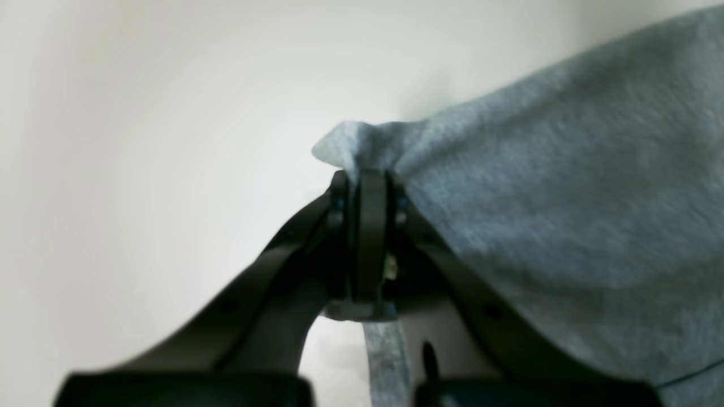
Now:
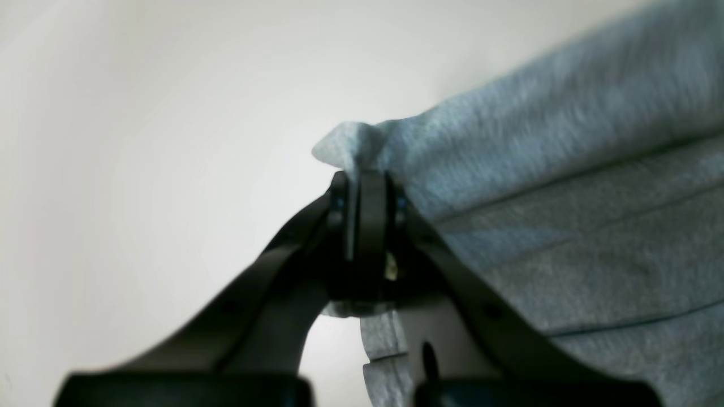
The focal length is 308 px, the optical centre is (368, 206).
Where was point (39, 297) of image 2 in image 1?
out of view
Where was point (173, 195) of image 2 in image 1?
[138, 212]
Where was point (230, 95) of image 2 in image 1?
[213, 99]
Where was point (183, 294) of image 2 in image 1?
[146, 330]
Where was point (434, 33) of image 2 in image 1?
[461, 49]
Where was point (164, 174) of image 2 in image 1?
[127, 187]
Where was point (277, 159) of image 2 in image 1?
[268, 179]
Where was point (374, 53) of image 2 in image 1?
[390, 66]
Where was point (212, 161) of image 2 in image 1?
[187, 176]
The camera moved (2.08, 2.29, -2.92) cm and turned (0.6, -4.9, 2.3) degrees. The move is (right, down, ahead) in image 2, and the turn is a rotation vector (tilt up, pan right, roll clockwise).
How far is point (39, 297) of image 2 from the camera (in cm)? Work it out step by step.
Match in image 1: out of view, so can't triangulate
Depth: about 31.7 cm
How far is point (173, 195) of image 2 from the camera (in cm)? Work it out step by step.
Match in image 1: (138, 212)
Lens distortion: small
With the camera's turn undone = (138, 212) rotated by (-0.6, 4.9, -2.3) degrees = (177, 223)
Disparity in y = 223 - 195 = 28 px
Pixels from centre = 223 - 206 = 17 px
Depth = (focal length * move down - pixels from centre * move ahead) / disparity = (308 * 2.29 - 17 * (-2.92)) / 28 = (705.32 - (-49.64)) / 28 = 754.96 / 28 = 27.0 cm
